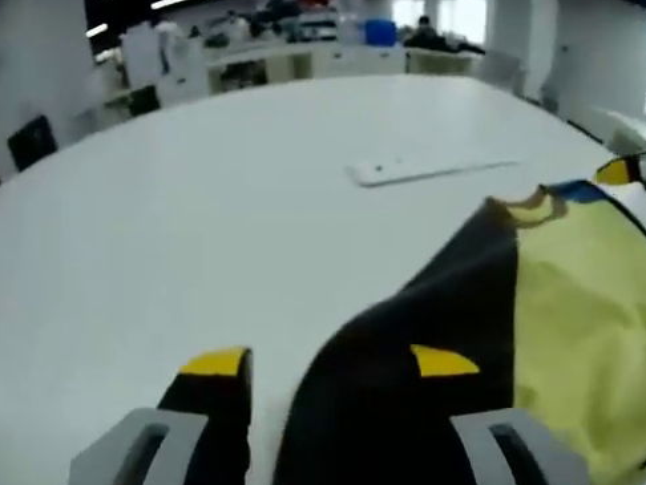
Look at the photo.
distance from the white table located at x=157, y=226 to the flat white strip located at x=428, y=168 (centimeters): 31.8
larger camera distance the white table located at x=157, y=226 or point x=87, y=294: white table located at x=157, y=226
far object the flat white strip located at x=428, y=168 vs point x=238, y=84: point x=238, y=84
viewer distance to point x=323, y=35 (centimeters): 413.5
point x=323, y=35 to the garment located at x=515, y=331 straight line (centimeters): 552.2
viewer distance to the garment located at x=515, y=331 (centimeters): 15.2
